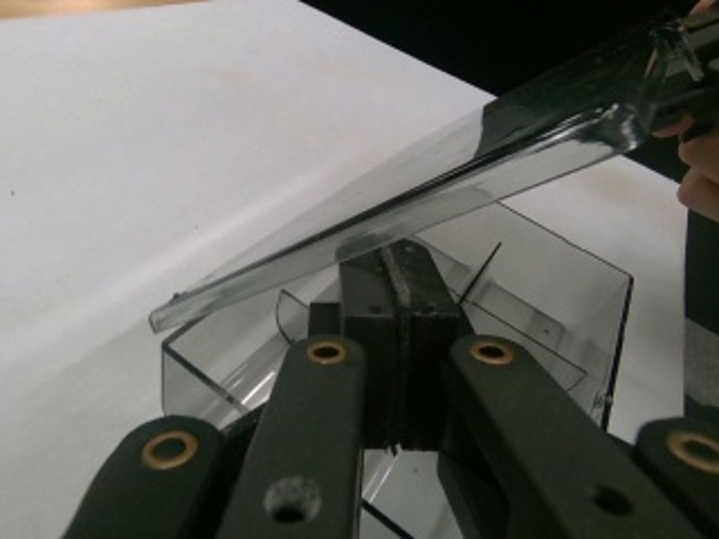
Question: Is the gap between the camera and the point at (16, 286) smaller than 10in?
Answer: yes

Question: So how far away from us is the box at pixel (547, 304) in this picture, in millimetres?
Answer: 263mm

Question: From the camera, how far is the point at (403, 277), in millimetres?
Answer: 95mm

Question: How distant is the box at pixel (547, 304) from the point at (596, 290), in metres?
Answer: 0.026m

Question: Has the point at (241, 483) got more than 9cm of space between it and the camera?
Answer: no

